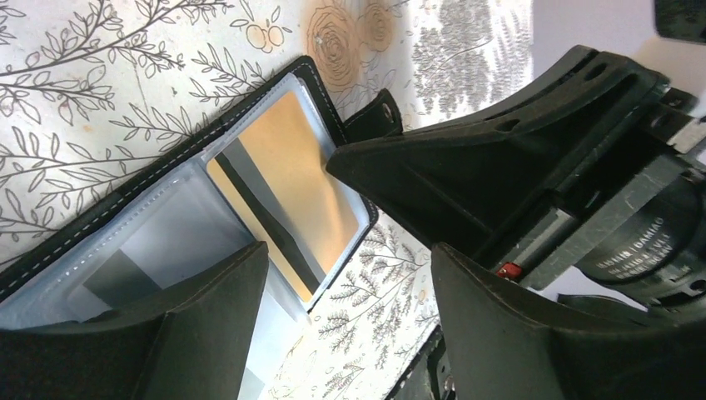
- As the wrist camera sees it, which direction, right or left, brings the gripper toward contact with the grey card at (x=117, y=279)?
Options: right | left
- left
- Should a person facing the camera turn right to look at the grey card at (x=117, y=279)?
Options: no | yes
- yes
